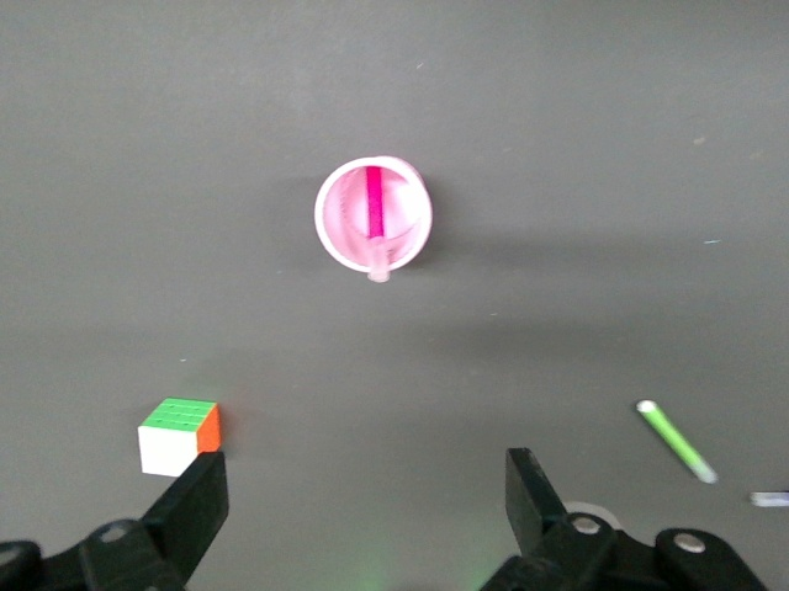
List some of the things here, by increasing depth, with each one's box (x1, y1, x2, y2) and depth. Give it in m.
1. pink marker: [366, 166, 390, 282], 0.429 m
2. pink cup: [314, 156, 431, 282], 0.461 m
3. rubik's cube: [138, 398, 221, 476], 0.499 m
4. green marker: [636, 400, 717, 484], 0.516 m

